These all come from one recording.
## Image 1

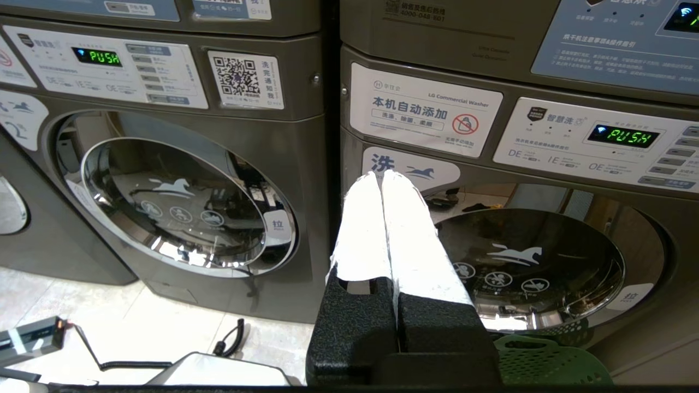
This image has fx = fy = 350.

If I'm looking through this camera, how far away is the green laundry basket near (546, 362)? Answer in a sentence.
It's roughly 94.3 cm from the lens.
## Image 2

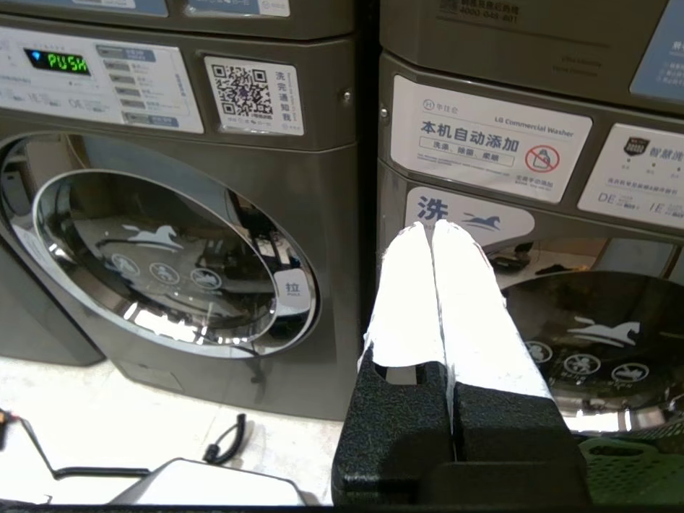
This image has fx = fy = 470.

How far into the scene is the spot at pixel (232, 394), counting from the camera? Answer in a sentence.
The depth is 119.0 cm.
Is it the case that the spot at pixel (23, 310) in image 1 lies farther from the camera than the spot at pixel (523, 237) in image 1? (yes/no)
Yes
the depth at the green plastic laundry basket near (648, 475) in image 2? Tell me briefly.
Approximately 89.0 cm.
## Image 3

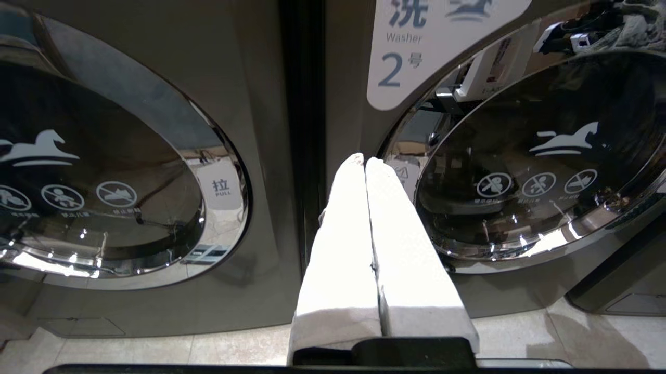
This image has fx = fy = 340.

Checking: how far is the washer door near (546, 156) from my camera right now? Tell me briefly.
About 50.3 cm.
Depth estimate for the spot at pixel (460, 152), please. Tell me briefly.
About 48.5 cm.
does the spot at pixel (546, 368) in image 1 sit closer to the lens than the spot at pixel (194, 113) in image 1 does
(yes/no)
No
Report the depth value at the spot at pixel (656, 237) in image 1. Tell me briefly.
Looks like 54.6 cm.
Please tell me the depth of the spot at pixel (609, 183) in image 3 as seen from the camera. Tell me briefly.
Looks like 56.6 cm.
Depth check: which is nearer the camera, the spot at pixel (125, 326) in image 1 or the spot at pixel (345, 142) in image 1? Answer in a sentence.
The closer one is the spot at pixel (345, 142) in image 1.
